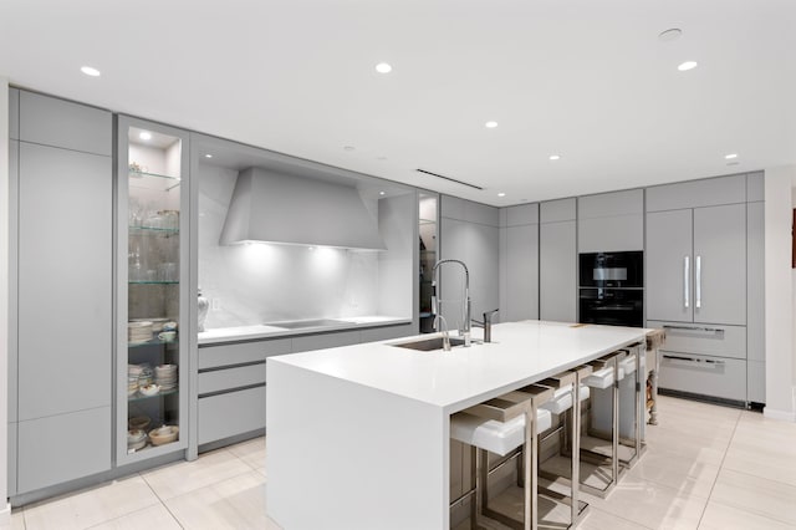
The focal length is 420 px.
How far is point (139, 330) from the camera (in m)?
2.922
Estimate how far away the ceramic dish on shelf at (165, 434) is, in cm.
302.0
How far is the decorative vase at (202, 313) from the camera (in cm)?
354.9
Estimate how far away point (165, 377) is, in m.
3.053
